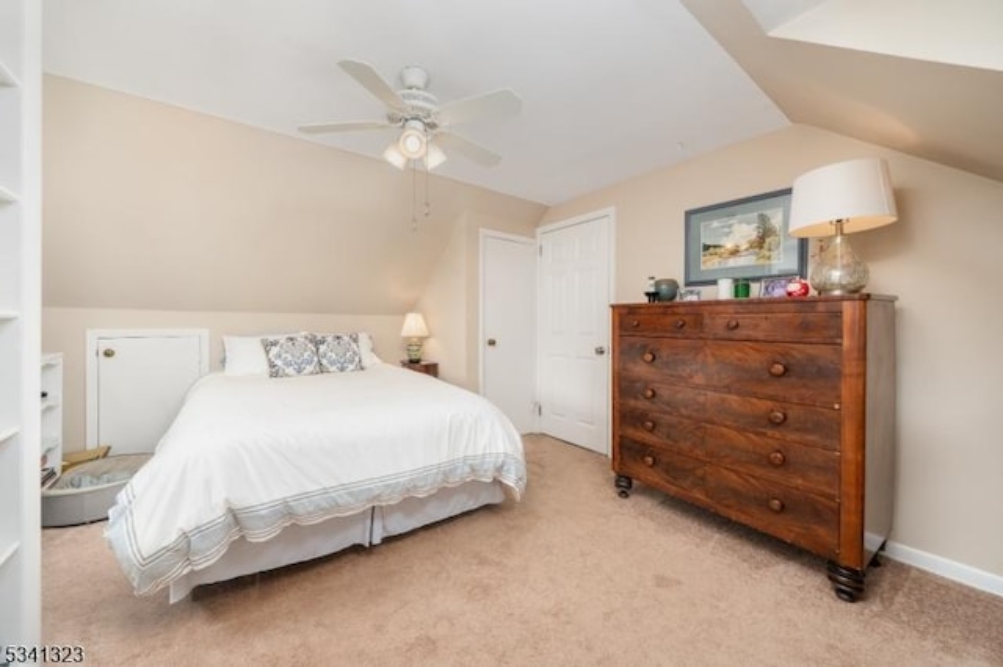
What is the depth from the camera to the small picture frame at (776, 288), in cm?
220.1
